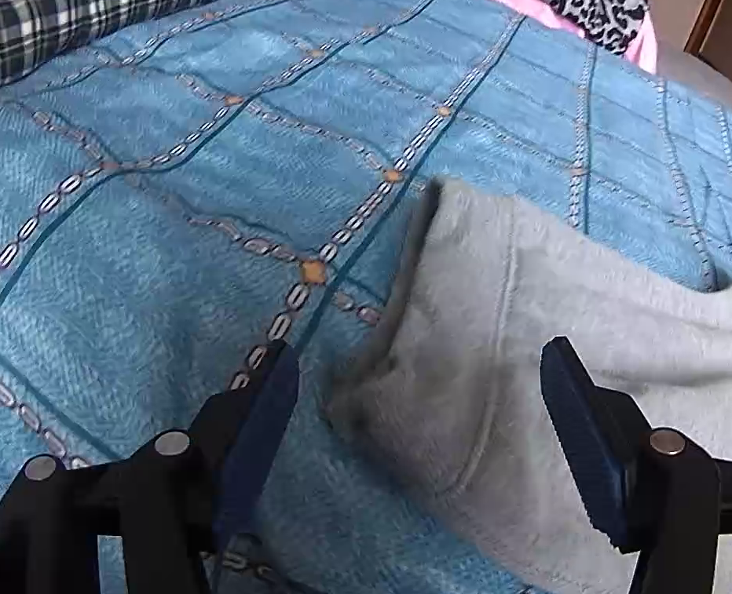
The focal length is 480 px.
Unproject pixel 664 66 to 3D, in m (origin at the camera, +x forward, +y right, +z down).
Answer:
(1.624, 1.279, -0.965)

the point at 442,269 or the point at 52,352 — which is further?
the point at 442,269

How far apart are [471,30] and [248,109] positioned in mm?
408

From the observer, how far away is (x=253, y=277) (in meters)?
0.20

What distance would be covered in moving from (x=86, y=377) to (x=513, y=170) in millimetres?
316

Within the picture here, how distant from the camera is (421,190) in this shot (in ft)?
0.98

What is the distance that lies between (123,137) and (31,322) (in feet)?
0.46

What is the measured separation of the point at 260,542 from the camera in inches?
5.90

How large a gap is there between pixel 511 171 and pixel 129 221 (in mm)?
271

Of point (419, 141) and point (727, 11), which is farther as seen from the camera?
point (727, 11)

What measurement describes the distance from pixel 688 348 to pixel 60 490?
28.4 centimetres

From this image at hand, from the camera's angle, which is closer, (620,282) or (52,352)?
(52,352)

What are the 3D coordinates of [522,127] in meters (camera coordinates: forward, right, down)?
(0.405, 0.142, -0.153)

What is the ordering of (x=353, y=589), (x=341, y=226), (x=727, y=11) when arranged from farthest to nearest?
(x=727, y=11) > (x=341, y=226) > (x=353, y=589)

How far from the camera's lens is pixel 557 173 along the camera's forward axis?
36.6cm

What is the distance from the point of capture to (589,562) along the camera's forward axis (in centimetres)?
14.4

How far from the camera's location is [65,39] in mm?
293

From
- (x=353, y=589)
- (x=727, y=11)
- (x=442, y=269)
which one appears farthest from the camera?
(x=727, y=11)

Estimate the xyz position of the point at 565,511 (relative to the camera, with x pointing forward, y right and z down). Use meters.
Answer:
(0.154, 0.069, 0.081)

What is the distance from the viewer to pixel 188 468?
0.07 metres

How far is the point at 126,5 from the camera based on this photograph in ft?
1.10

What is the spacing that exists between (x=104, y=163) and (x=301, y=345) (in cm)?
14.2

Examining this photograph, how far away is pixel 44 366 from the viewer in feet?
0.50
